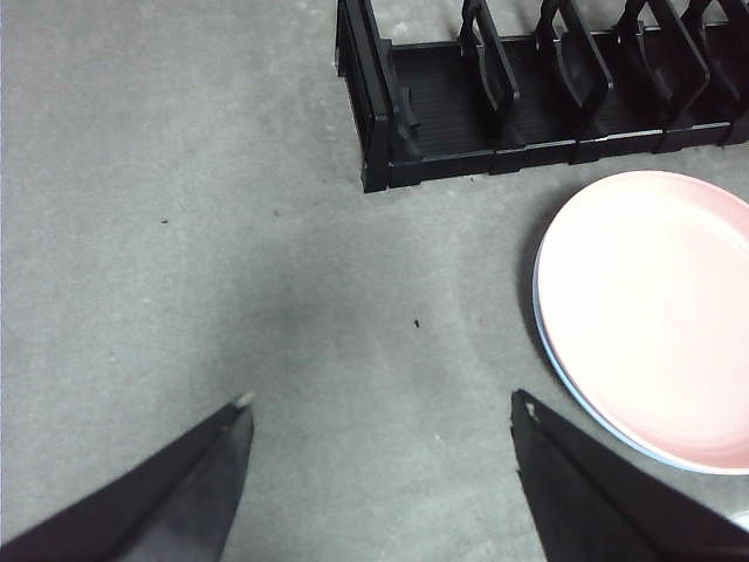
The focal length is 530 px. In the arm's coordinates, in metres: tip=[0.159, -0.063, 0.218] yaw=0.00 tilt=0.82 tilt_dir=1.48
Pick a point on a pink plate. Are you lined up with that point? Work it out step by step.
Pink plate: at (655, 305)
Where the gripper would land, going straight down: (352, 489)
Error right in the image ≈ 0.203 m
Error up in the image ≈ 0.117 m
Image right, in the arm's axes = (cos(yaw), sin(yaw)) = (cos(0.00), sin(0.00)) = (1.000, 0.000)
Image up, in the arm's axes = (-sin(yaw), cos(yaw)) = (0.000, 1.000)
Move = error right · image right + error up · image up = 0.203 · (1.000, 0.000) + 0.117 · (0.000, 1.000) = (0.203, 0.117) m
New position = tip + move = (0.159, -0.063) + (0.203, 0.117) = (0.362, 0.054) m
Distance to move = √(0.203² + 0.117²) = 0.234 m
Lined up (within 0.02 m)? 0.234 ≥ 0.02, so no
